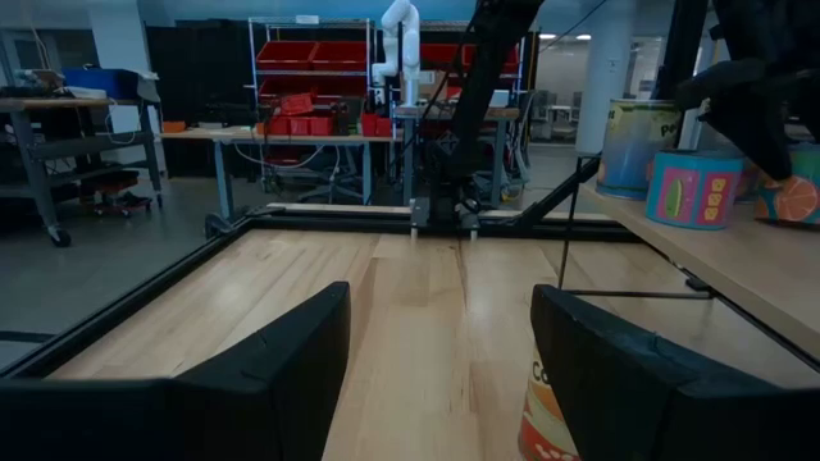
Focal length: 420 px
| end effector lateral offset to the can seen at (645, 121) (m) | right by 0.219 |
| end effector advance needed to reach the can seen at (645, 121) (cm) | 32.7 |
